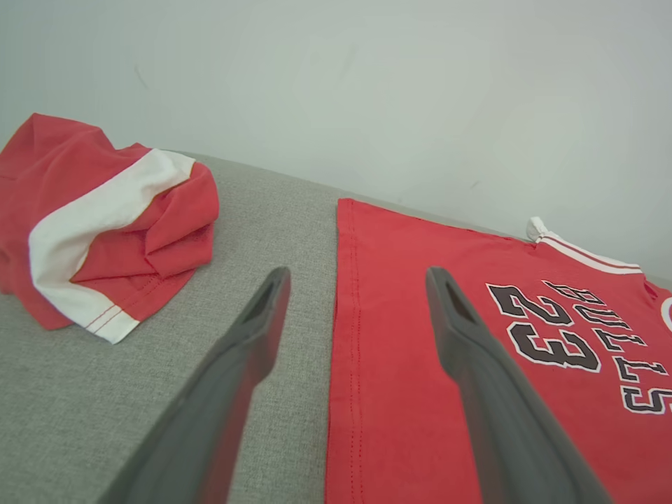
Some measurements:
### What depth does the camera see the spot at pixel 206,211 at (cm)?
24.9 centimeters.

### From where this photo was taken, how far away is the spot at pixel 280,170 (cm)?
59.9 centimeters.

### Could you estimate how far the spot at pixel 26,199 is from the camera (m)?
0.198 meters.

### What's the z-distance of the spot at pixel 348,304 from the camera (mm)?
250 millimeters.

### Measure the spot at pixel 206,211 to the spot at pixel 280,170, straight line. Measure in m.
0.368 meters.

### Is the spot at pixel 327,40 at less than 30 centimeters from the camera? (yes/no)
No.

